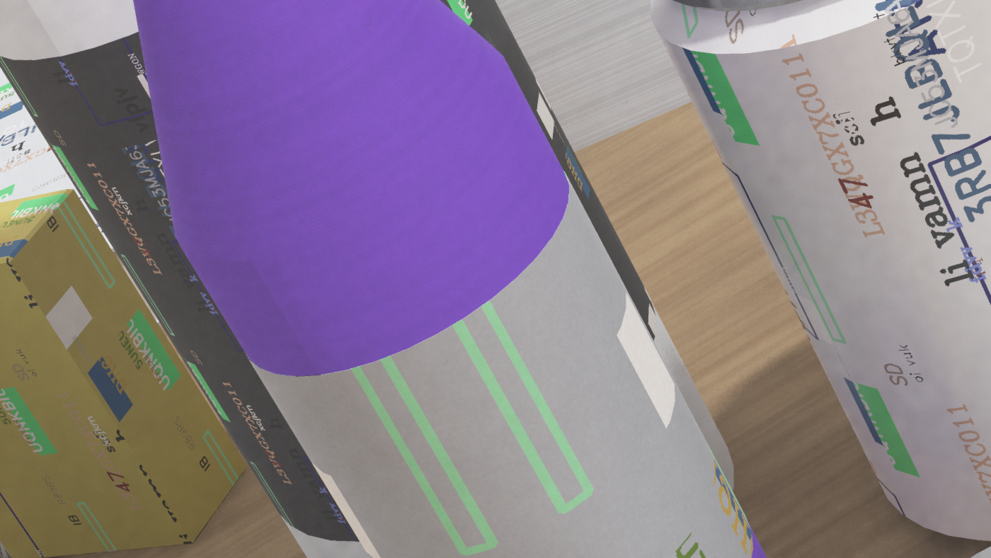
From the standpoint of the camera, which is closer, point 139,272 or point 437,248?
point 437,248

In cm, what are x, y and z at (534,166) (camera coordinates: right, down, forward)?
(0.6, -1.8, 42.5)

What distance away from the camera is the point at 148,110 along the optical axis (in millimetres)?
480

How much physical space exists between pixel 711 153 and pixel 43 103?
0.24 metres

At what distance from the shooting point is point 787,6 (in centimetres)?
44.7

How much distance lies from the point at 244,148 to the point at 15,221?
0.747 feet

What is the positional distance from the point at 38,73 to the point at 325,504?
0.10 meters

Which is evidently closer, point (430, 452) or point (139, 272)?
point (430, 452)

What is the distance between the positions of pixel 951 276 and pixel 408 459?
0.335ft

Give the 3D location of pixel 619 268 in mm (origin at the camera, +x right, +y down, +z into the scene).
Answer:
(24, -2, 535)

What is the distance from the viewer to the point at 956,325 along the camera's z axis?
46.8cm

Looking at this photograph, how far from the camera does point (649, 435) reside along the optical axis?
1.451 feet

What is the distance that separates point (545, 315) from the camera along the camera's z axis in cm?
42.5

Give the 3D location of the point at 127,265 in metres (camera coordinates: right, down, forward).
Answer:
(-0.070, -0.003, 0.518)

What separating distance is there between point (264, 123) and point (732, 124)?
0.319 ft

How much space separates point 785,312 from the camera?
609mm

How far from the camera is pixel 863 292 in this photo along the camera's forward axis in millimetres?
473

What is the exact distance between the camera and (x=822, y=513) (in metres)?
0.54

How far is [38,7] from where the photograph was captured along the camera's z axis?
1.556 feet

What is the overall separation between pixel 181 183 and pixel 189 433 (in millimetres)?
235
